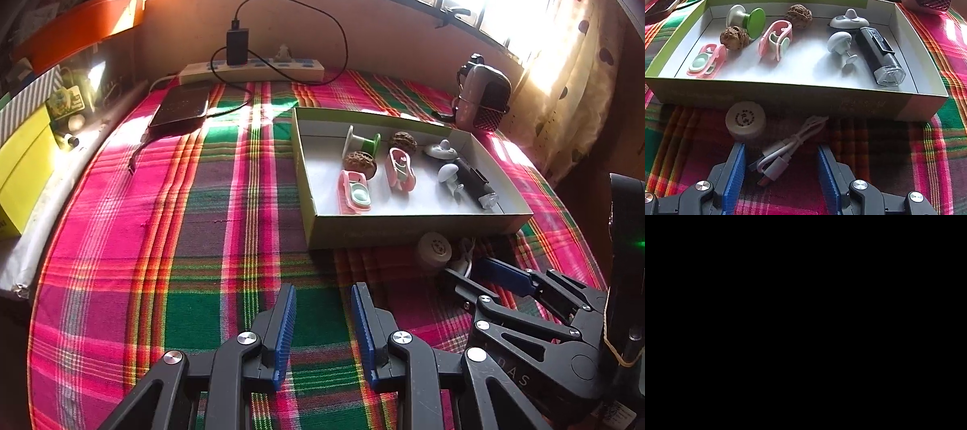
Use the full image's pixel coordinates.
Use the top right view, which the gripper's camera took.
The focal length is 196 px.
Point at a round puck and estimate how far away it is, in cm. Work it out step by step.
Position in the image: (745, 122)
Opposite edges: (725, 123), (765, 118)
Span in the image = √((765 - 725)² + (123 - 118)²) = 40 px
True span ≈ 2.7 cm
Depth = focal length × true span / span in the image = 196 × 2.7 / 40 = 13.2 cm
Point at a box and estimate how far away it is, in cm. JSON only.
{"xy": [780, 95], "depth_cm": 12.5}
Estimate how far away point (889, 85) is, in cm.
15.2
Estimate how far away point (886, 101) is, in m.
0.12
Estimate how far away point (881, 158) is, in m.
0.12
